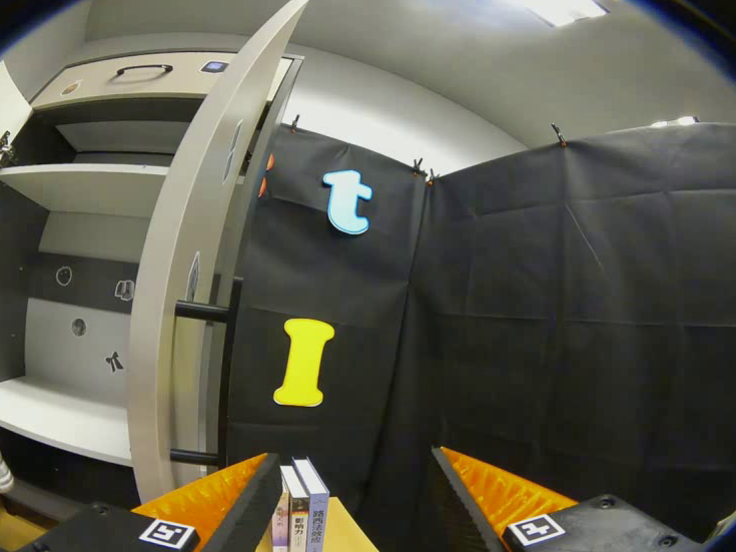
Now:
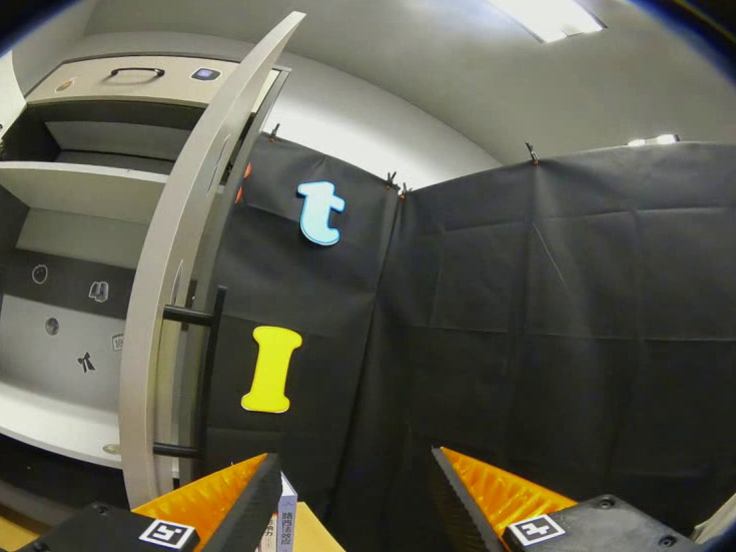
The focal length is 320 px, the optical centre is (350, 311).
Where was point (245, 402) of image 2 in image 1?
[278, 396]
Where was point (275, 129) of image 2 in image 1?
[296, 120]
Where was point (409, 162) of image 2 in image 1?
[435, 149]
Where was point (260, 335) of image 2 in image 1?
[292, 327]
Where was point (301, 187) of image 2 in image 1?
[327, 177]
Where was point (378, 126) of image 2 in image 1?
[400, 113]
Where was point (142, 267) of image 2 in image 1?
[145, 262]
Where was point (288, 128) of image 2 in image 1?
[309, 119]
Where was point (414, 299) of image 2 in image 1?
[447, 287]
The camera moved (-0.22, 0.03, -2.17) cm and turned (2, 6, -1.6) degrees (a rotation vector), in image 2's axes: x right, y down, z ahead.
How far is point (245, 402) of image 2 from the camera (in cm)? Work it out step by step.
Same point in image 1: (278, 396)
Lens distortion: too large to triangulate
Depth ≈ 99.9 cm
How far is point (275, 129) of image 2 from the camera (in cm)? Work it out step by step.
Same point in image 1: (296, 120)
Lens distortion: too large to triangulate
Depth ≈ 107.5 cm
